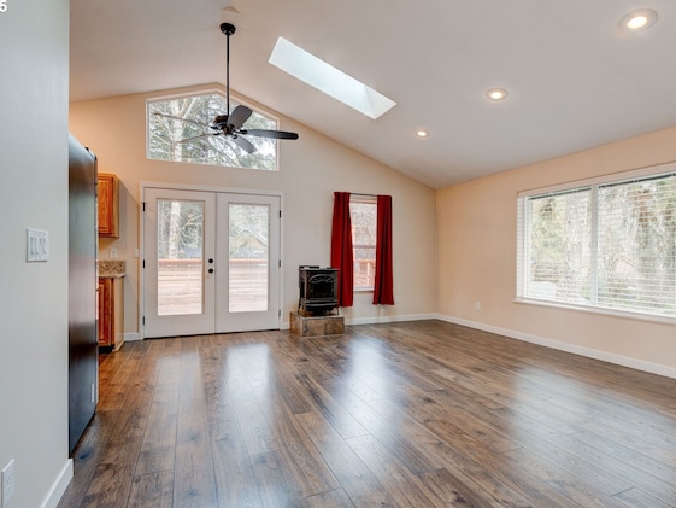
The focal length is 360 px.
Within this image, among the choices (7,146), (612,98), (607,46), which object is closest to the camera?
(7,146)

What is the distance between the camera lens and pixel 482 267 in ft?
18.8

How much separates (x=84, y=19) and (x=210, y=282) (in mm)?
3231

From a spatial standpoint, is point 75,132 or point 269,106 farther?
point 269,106

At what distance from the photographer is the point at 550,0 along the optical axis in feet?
8.48

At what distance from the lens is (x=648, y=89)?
3.16m

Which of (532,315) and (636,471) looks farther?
(532,315)

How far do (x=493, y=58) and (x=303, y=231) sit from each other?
11.5 ft

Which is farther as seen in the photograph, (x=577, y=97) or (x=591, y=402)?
(x=577, y=97)

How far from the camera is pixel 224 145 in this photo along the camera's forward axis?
17.6 feet

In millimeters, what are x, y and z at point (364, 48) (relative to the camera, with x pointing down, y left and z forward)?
(-2067, -268, 3607)

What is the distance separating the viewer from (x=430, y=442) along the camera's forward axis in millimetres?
2261

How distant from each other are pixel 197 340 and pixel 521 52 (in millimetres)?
4917

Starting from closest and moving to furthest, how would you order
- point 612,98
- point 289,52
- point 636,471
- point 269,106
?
point 636,471, point 612,98, point 289,52, point 269,106

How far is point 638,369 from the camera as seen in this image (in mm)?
3714

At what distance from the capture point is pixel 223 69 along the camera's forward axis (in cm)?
486

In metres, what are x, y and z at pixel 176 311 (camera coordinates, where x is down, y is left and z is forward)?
(0.82, 2.29, 5.07)

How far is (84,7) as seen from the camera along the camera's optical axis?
3.17 meters

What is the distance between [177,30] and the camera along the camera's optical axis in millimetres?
3755

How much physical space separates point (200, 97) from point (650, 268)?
6101mm

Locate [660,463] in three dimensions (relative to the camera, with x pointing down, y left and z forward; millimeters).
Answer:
(1186, -1827, 2028)

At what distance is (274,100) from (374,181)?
6.91 ft

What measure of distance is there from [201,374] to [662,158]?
5.08 metres
